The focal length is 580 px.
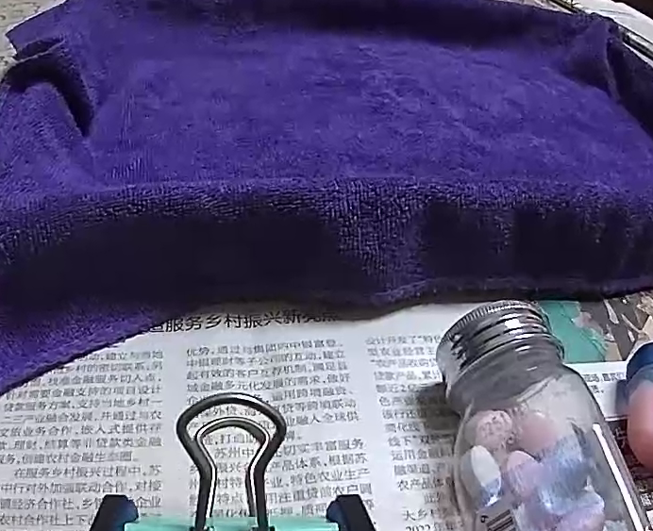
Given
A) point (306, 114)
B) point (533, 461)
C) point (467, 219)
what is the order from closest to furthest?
point (533, 461) → point (467, 219) → point (306, 114)

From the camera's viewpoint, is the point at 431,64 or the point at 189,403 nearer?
the point at 189,403

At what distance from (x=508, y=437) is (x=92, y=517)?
0.311 feet

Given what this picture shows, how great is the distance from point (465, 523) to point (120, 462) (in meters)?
0.082

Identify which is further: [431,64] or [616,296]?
[431,64]

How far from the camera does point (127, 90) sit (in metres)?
0.247

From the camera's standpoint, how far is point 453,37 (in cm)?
33.1

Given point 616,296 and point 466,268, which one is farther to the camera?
point 616,296

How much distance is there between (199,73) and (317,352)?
17.0cm

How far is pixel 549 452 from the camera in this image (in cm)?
11.4

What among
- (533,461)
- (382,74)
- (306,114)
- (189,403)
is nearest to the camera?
(533,461)

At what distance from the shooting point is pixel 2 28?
338 mm

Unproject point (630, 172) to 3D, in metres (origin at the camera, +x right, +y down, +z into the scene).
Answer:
(0.150, -0.051, 0.255)

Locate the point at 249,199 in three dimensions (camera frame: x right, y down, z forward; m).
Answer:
(-0.019, -0.017, 0.145)

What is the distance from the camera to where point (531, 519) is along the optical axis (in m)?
0.107

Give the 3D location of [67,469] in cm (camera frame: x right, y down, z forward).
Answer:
(-6.0, 4.7, 12.0)

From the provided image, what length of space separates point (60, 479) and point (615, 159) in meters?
0.273

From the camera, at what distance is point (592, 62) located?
329 mm

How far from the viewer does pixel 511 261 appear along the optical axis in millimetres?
171

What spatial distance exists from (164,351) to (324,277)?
47 millimetres

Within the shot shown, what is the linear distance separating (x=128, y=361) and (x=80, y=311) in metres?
0.019

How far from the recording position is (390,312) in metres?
0.169

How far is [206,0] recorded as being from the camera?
290mm
